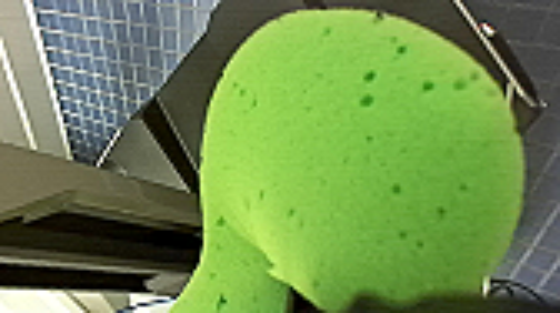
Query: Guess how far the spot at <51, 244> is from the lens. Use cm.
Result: The depth of the spot at <51, 244> is 18.9 centimeters.
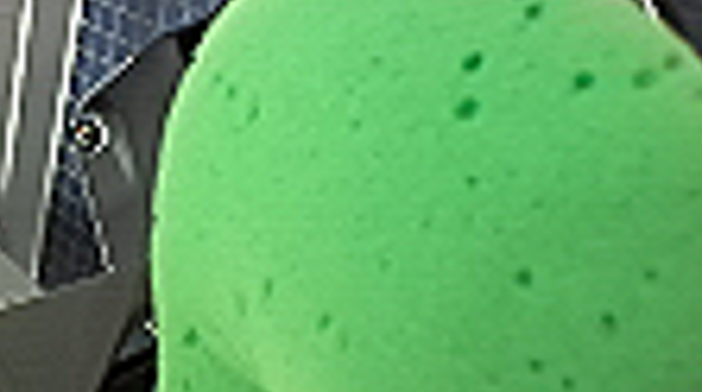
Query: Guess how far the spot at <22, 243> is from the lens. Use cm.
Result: The depth of the spot at <22, 243> is 124.3 centimeters.
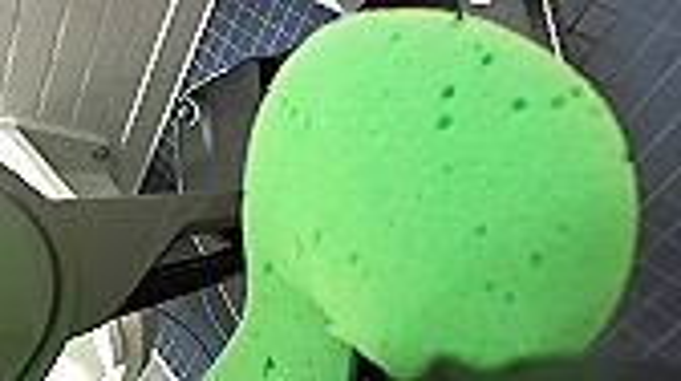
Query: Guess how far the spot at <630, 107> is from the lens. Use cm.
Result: The depth of the spot at <630, 107> is 58.3 centimeters.
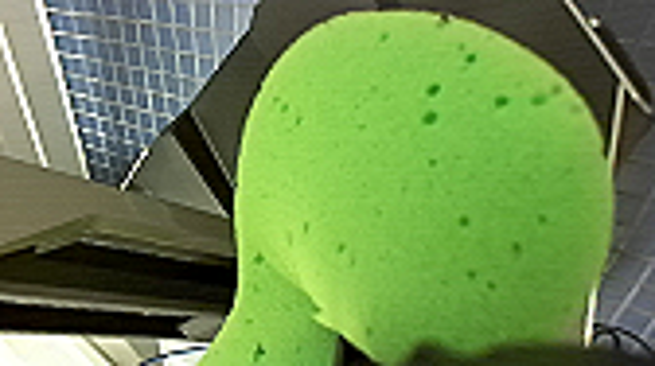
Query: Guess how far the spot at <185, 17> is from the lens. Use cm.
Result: The depth of the spot at <185, 17> is 68.9 centimeters.
